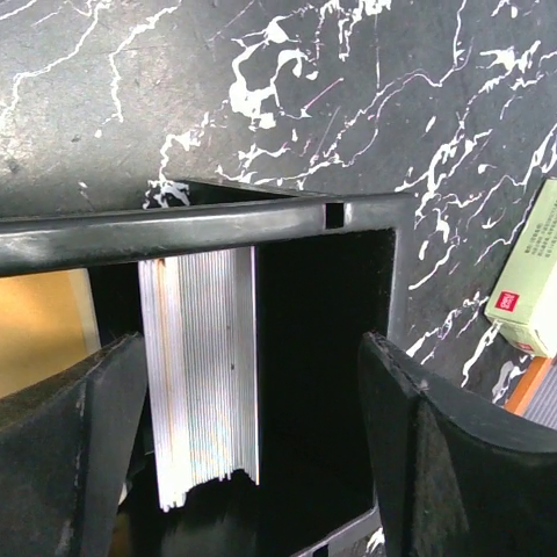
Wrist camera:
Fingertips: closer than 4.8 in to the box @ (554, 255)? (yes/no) no
